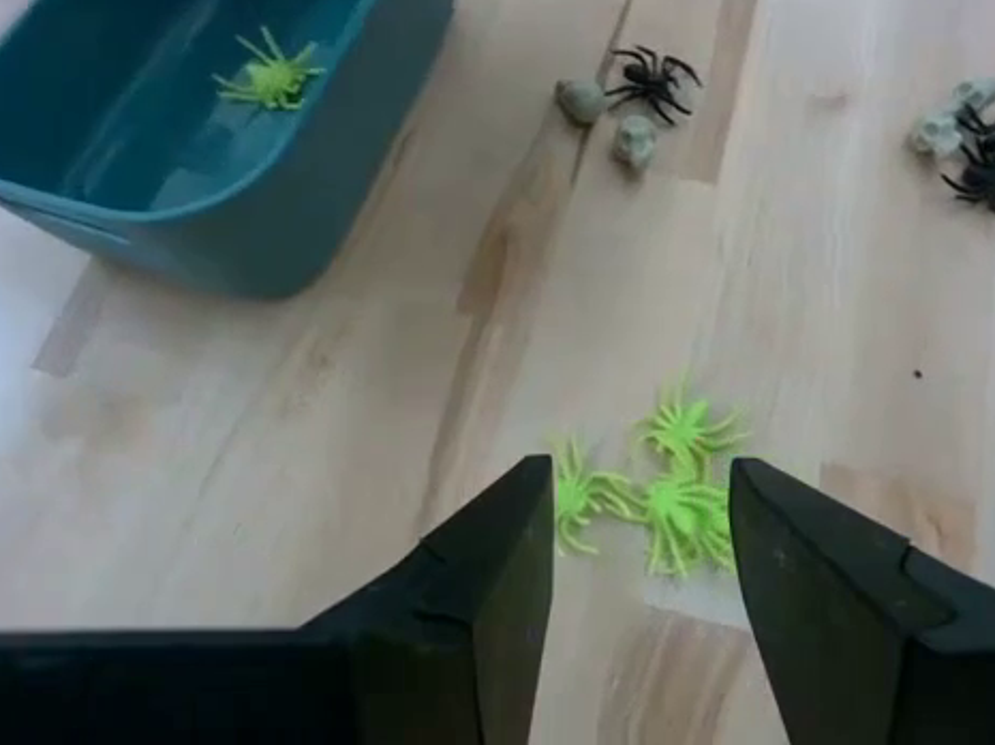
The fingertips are 74 mm off the table.
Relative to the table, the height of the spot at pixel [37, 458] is 0 mm.
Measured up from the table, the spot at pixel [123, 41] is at 15 mm.
